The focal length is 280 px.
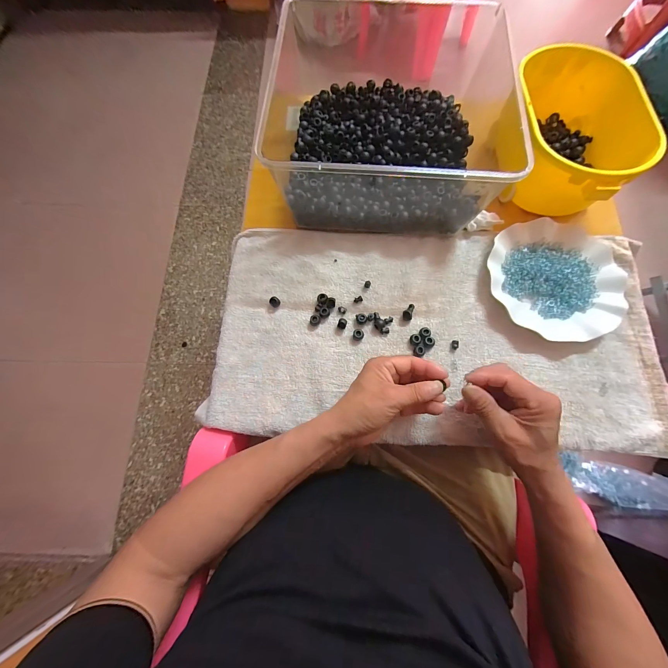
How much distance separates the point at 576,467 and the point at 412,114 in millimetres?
917

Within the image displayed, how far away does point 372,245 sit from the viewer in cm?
43.8

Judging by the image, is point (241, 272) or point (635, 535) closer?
point (241, 272)

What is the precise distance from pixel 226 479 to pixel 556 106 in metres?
0.74

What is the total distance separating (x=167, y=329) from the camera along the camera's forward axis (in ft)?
3.07

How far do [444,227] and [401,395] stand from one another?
26.3 cm

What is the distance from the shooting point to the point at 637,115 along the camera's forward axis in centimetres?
39.1

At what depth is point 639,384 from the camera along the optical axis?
1.229 ft

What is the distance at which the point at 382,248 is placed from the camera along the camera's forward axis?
1.433 feet

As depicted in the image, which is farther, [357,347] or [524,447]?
[357,347]

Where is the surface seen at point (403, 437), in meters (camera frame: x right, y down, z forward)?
(0.088, 0.132, 0.358)

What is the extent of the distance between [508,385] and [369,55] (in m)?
1.81

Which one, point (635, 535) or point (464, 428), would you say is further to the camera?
point (635, 535)

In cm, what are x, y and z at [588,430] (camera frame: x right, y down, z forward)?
(32.6, 12.4, 36.0)

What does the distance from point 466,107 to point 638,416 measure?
542 millimetres

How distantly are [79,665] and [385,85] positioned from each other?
759 mm

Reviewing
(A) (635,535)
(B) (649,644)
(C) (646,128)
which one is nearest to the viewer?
(B) (649,644)

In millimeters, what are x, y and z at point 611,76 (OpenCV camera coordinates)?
(401, -373, 407)

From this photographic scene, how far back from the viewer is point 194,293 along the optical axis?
0.97m

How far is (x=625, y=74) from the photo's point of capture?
15.49 inches

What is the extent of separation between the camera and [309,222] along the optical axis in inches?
16.24

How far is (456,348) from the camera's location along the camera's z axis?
389mm

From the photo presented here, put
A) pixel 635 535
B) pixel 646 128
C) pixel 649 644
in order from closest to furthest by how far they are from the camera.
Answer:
pixel 649 644, pixel 646 128, pixel 635 535
